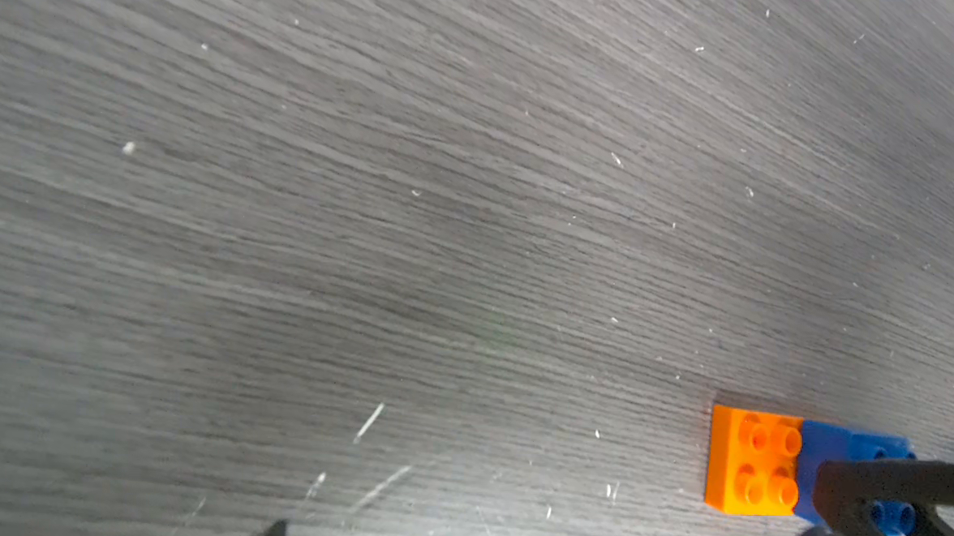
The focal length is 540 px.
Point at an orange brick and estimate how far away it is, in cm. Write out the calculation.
Pixel: (753, 463)
Opposite edges: (709, 458), (796, 466)
Apparent span = sqrt((796 - 709)^2 + (466 - 458)^2) = 87 px
Physical span ≈ 3.1 cm
Distance from the camera = focal length * physical span / apparent span = 540 * 3.1 / 87 = 19.2 cm
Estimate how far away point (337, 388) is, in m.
0.138
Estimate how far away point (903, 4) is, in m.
0.268
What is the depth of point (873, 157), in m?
0.247
